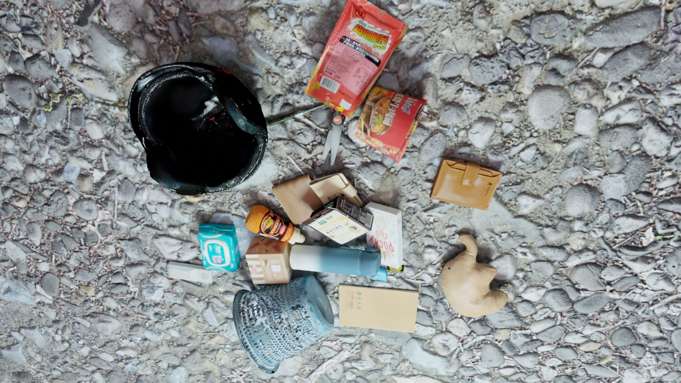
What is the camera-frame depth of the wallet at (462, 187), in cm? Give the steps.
Edge pixels: (436, 177), (494, 192)
Physical span parallel to the image plane ≈ 13.3 cm
Apparent span = √((494 - 436)² + (192 - 177)²) = 60 px
Focal length ≈ 490 px
Depth = focal length × physical span / apparent span = 490 × 13.3 / 60 = 108.6 cm
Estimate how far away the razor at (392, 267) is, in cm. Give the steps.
Edge pixels: (400, 237), (400, 271)
Physical span parallel to the image plane ≈ 8.2 cm
Apparent span = 271 - 237 = 34 px
Depth = focal length × physical span / apparent span = 490 × 8.2 / 34 = 118.2 cm
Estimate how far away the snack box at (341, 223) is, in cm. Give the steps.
Edge pixels: (301, 223), (373, 217)
Physical span parallel to the image plane ≈ 16.6 cm
Apparent span = √((373 - 301)² + (223 - 217)²) = 72 px
Depth = focal length × physical span / apparent span = 490 × 16.6 / 72 = 113.0 cm
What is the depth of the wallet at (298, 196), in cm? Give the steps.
Edge pixels: (289, 180), (308, 219)
Physical span parallel to the image plane ≈ 10.2 cm
Apparent span = √((308 - 289)² + (219 - 180)²) = 43 px
Depth = focal length × physical span / apparent span = 490 × 10.2 / 43 = 116.2 cm
